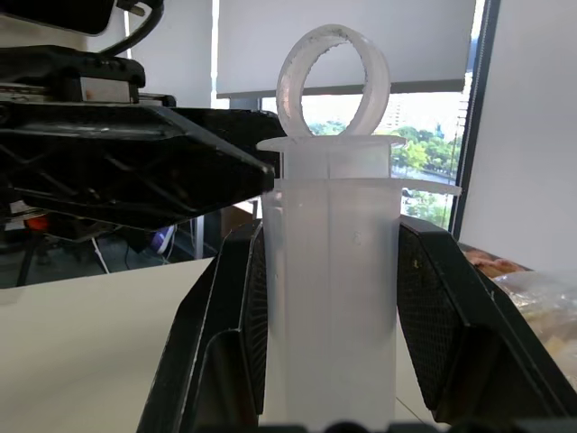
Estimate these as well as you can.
Q1. Looking at this photo, what's the depth of the syringe located at column 330, row 271? Report lengths in centimetres.
A1. Relative to the camera, the syringe located at column 330, row 271 sits at a depth of 8.2 centimeters.

Q2. How far is the surface at column 306, row 61 beyond the surface at column 256, row 410 as seen from the camera? Report lengths in centimetres.
A2. The range offset of the surface at column 306, row 61 beyond the surface at column 256, row 410 is 2.2 centimeters.

Q3. Not the pixel distance, the real one: how far is the syringe located at column 330, row 271 from the surface at column 256, row 410? Report lengths in centimetres.
A3. distance from the syringe located at column 330, row 271 to the surface at column 256, row 410 is roughly 3.3 centimeters

Q4. Distance from the surface at column 494, row 16 to the surface at column 241, row 179? Report lengths in centimetres.
A4. The distance of the surface at column 241, row 179 from the surface at column 494, row 16 is about 93.2 centimeters.

Q5. Report the depth value at the surface at column 333, row 252. Report lengths in centimetres.
A5. Looking through the camera, the surface at column 333, row 252 is about 8.1 centimeters away.

Q6. Which has the lower depth value, the surface at column 494, row 16 or the surface at column 100, row 124?
A6. Comparing how far the surface at column 494, row 16 and the surface at column 100, row 124 are from the camera, the nearer is the surface at column 100, row 124.

